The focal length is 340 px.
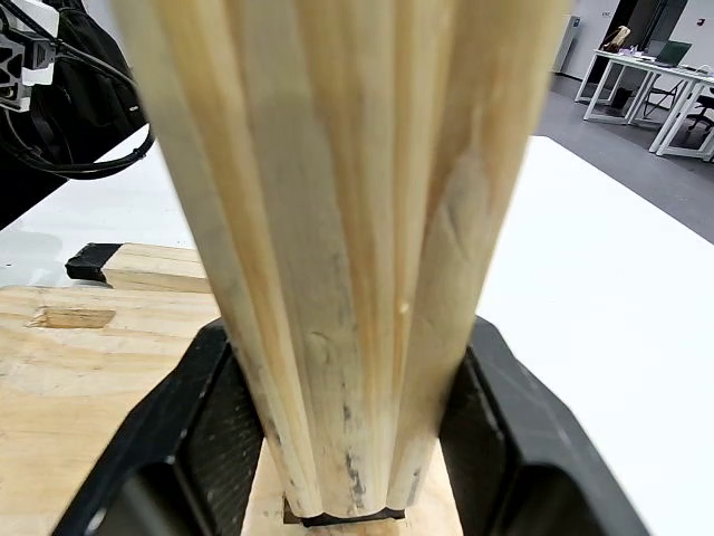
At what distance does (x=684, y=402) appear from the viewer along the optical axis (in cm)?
20.6

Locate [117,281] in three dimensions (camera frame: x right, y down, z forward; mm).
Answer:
(-157, -6, 229)

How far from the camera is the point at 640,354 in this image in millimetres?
233

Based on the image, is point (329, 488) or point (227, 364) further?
point (329, 488)

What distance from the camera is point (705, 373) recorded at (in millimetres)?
225

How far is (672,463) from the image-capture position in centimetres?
17.4

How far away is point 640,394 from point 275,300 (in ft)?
0.823

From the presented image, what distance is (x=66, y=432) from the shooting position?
0.138 metres

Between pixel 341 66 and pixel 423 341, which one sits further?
pixel 423 341

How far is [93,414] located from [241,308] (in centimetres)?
13.9

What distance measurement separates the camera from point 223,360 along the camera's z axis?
0.064 m

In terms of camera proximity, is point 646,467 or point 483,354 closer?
point 483,354

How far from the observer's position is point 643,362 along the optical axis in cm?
22.8

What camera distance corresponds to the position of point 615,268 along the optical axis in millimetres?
314

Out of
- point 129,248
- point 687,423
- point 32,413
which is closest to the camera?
point 32,413

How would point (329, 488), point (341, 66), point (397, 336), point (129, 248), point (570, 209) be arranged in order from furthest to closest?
point (570, 209), point (129, 248), point (329, 488), point (397, 336), point (341, 66)

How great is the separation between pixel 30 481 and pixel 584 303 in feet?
1.128

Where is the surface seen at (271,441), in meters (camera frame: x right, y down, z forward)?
(-0.018, 0.034, 0.076)

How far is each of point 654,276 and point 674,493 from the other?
0.220 meters

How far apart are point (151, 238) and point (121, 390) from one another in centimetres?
17.2

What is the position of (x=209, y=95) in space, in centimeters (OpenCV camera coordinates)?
(-1.6, -2.1, 3.7)

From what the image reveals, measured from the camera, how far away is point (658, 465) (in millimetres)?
174
